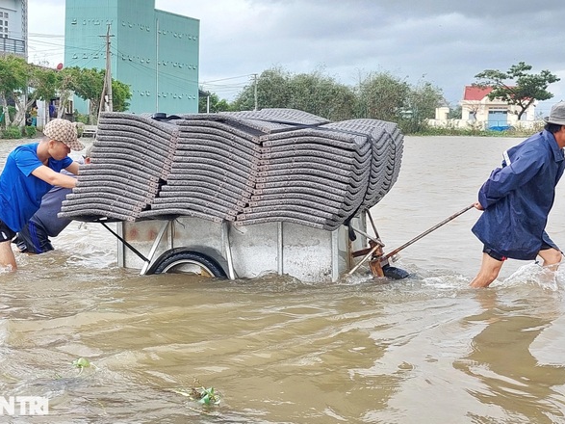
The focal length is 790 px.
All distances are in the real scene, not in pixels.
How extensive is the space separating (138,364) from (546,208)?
337 centimetres

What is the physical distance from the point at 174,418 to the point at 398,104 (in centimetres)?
6419

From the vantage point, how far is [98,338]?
16.6ft

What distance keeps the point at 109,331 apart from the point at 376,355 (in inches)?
69.8

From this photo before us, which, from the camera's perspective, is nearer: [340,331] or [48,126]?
[340,331]

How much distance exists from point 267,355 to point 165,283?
2.00 meters

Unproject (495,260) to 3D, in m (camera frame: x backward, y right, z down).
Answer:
(-6.34, 1.70, 0.39)

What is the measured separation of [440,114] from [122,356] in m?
72.4

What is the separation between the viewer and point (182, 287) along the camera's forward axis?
21.2 feet

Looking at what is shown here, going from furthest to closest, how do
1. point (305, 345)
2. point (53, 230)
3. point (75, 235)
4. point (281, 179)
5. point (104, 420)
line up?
1. point (75, 235)
2. point (53, 230)
3. point (281, 179)
4. point (305, 345)
5. point (104, 420)

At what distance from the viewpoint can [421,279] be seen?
23.8 ft

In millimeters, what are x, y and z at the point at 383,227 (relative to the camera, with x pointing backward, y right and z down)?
(-11745, 1499, 236)

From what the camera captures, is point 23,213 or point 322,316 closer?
point 322,316

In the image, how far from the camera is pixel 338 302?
607 centimetres

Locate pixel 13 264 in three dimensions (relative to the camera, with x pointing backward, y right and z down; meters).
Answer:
(-7.23, -2.46, 0.48)

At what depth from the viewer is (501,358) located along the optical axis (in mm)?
4728

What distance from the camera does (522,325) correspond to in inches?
219

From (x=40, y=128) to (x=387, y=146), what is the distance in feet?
181

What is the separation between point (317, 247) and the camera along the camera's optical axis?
21.0 feet

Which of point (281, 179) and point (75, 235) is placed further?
point (75, 235)

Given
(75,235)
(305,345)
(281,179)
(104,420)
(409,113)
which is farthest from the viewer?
(409,113)

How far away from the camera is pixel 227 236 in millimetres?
6462

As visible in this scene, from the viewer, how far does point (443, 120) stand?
71849 millimetres
